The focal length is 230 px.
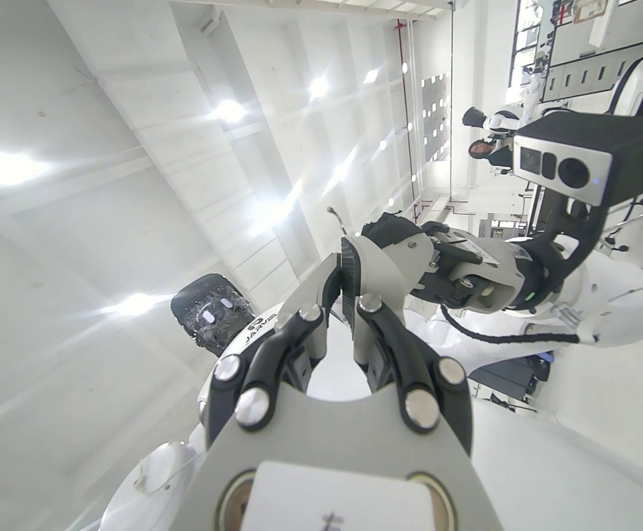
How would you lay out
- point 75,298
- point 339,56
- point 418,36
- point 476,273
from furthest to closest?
point 418,36 → point 339,56 → point 75,298 → point 476,273

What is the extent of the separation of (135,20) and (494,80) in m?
6.863

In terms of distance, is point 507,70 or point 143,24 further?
point 507,70

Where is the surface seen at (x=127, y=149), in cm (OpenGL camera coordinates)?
(-287.4, 133.4, -301.0)

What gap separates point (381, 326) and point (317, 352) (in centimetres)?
2.9

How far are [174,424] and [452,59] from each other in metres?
9.944

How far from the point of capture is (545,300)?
194 mm

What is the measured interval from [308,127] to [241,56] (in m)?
1.464

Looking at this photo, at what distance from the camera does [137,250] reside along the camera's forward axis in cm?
327.1

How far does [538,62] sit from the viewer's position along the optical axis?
90.90 inches

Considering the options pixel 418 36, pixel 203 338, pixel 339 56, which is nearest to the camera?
pixel 203 338

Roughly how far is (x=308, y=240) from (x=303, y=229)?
0.311 m

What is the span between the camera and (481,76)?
217.86 inches

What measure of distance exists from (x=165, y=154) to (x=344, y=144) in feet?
11.489

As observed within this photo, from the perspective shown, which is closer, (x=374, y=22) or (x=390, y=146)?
(x=374, y=22)

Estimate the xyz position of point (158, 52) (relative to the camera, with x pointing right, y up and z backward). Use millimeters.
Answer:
(-2227, 2393, -2725)

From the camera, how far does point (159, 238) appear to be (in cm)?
341.7

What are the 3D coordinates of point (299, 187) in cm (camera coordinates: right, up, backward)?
(-87.6, 126.6, -468.0)

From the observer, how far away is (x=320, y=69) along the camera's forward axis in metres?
4.373

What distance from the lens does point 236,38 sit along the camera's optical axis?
3.329 metres

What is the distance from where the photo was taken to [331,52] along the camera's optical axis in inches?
174.58

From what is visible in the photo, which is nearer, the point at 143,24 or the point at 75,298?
the point at 143,24

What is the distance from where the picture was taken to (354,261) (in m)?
0.102
